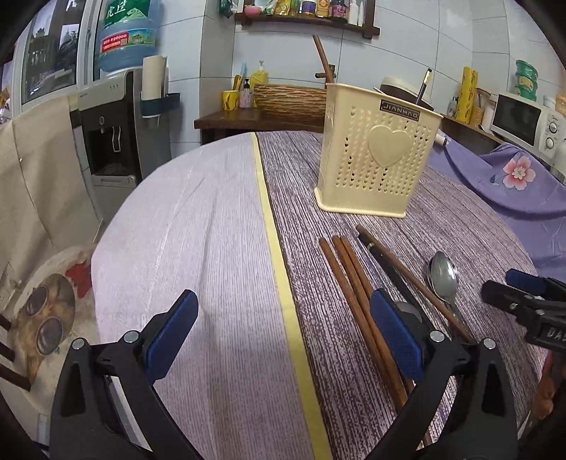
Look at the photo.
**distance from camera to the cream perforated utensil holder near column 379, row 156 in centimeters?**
22.5

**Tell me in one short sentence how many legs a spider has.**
A spider has eight legs.

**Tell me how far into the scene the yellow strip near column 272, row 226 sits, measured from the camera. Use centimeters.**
23.9

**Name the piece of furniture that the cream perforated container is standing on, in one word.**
Table

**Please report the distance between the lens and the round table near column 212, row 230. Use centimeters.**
22.5

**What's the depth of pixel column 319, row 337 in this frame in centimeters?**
14.1

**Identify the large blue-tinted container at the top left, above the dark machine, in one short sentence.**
It is a large water bottle on a dispenser.

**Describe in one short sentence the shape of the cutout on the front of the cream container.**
The cutout is shaped like a heart.

